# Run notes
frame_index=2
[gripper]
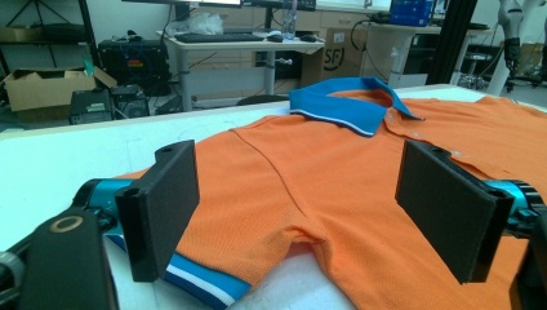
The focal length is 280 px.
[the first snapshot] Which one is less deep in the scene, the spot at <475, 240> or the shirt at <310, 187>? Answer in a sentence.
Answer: Comparing the spot at <475, 240> with the shirt at <310, 187>, the nearer to the camera is the spot at <475, 240>.
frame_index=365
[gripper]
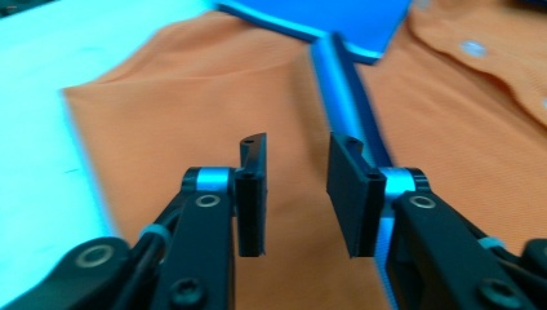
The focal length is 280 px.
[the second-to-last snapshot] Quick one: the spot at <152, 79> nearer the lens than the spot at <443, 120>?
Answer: No.
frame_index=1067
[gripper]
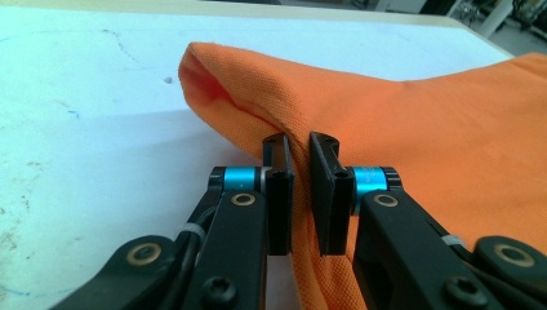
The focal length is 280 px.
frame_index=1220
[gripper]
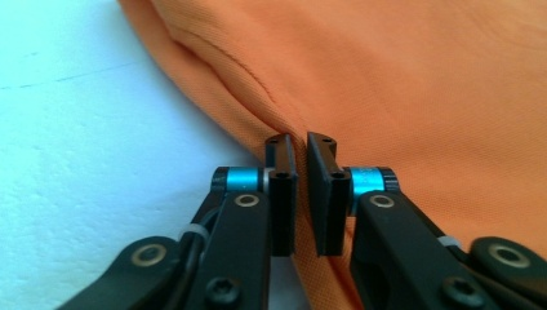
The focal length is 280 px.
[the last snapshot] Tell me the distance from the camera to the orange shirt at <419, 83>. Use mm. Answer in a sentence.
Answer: From the lens, the orange shirt at <419, 83> is about 154 millimeters away.
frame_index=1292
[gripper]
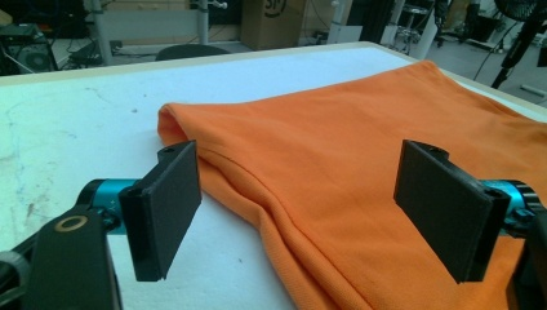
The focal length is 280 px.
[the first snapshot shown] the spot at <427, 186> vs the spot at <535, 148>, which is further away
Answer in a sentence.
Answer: Between the spot at <427, 186> and the spot at <535, 148>, the object deeper in the scene is the spot at <535, 148>.
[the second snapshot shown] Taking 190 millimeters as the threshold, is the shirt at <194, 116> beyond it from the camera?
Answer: No.
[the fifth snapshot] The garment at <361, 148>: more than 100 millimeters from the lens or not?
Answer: Yes.
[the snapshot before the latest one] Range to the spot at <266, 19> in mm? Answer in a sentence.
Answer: From where the picture was taken, the spot at <266, 19> is about 146 millimeters away.
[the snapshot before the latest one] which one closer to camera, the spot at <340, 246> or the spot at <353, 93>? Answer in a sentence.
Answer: In the depth comparison of the spot at <340, 246> and the spot at <353, 93>, the closer one is the spot at <340, 246>.
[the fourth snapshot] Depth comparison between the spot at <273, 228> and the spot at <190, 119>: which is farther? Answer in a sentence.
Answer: Of the two, the spot at <273, 228> and the spot at <190, 119>, the farther is the spot at <190, 119>.
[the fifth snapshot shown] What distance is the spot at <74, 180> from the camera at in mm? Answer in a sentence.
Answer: The spot at <74, 180> lies at roughly 191 millimeters from the camera.
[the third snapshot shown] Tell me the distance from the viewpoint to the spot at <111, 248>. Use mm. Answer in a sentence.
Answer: Relative to the camera, the spot at <111, 248> sits at a depth of 110 millimeters.
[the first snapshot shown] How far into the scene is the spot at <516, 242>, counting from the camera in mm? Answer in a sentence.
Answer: The photo places the spot at <516, 242> at a depth of 193 millimeters.
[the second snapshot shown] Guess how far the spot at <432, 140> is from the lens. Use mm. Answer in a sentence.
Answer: The spot at <432, 140> sits 137 millimeters from the camera.
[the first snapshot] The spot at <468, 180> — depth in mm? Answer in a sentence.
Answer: The z-distance from the camera to the spot at <468, 180> is 73 millimeters.
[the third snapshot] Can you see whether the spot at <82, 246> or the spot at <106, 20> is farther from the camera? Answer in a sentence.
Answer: Out of the spot at <82, 246> and the spot at <106, 20>, the one further from the camera is the spot at <106, 20>.
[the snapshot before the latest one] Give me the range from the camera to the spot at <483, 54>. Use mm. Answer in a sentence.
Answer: Measured from the camera, the spot at <483, 54> is 180 millimeters away.
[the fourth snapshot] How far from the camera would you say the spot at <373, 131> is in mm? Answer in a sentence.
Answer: From where the picture was taken, the spot at <373, 131> is about 121 millimeters away.
